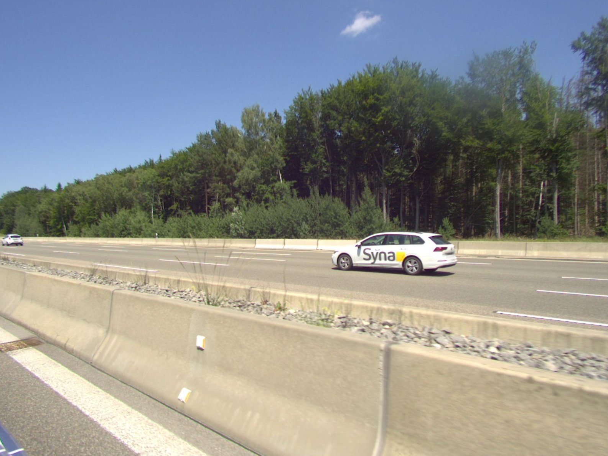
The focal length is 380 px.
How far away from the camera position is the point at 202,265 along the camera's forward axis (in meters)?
17.7

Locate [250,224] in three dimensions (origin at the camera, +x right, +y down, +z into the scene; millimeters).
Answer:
(-8017, -562, 56984)

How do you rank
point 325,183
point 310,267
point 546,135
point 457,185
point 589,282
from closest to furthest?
point 589,282 → point 310,267 → point 546,135 → point 457,185 → point 325,183

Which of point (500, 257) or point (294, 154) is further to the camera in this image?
point (294, 154)

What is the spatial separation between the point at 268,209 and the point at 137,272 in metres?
50.6

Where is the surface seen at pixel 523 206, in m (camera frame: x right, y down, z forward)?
(32.19, -3.12, 57.74)

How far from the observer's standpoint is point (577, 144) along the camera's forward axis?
53.0 m

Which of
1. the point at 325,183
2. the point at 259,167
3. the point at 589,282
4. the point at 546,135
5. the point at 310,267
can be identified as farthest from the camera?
the point at 325,183

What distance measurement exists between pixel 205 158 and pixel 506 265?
64026 mm

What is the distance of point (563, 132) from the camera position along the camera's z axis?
143ft

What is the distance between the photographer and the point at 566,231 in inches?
1618

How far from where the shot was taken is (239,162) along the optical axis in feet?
218

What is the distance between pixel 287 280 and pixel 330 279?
56.5 inches

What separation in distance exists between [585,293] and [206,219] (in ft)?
231

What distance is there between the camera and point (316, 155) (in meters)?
64.3

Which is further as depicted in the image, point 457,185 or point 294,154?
point 294,154

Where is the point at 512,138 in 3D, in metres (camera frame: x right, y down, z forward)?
(24.27, -10.15, 45.71)

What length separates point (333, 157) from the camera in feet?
249

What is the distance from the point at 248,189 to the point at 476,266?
67.3 m

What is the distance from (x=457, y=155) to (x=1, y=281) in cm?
6512

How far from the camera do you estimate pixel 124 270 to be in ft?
51.2

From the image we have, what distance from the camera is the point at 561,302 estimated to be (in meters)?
8.11

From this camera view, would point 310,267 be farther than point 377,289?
Yes
